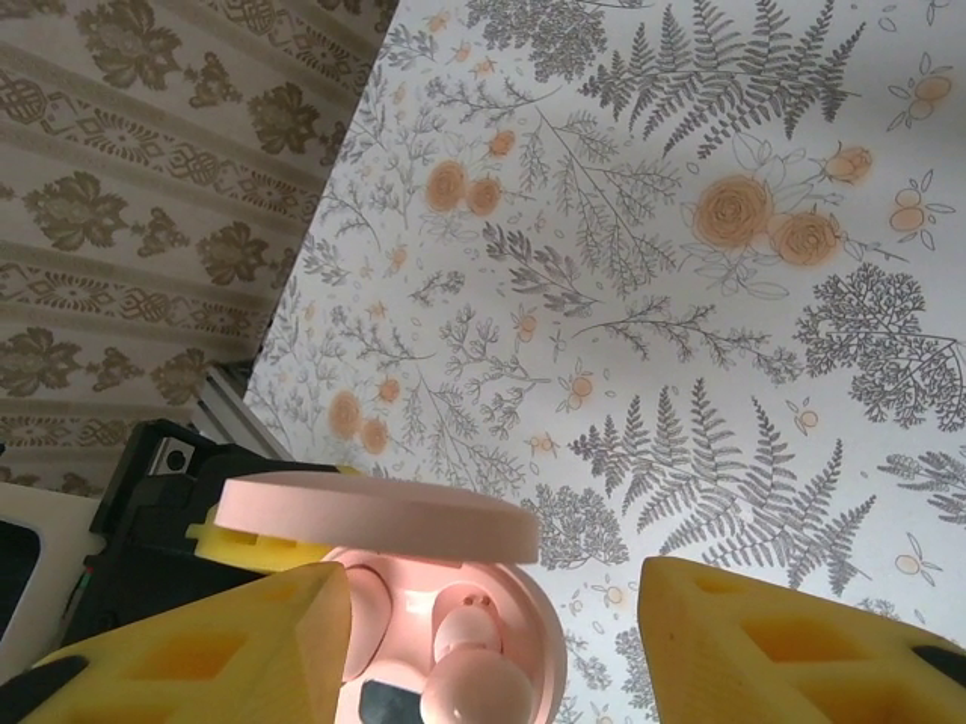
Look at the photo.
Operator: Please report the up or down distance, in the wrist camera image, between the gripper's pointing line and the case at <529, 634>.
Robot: 1.5 cm down
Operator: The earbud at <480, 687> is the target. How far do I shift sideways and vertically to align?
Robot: 0.2 cm to the left and 1.5 cm down
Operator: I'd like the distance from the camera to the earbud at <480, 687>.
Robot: 9.4 cm
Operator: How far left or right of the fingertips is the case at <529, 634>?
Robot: 0.6 cm to the right
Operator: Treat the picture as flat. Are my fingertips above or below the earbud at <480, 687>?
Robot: above
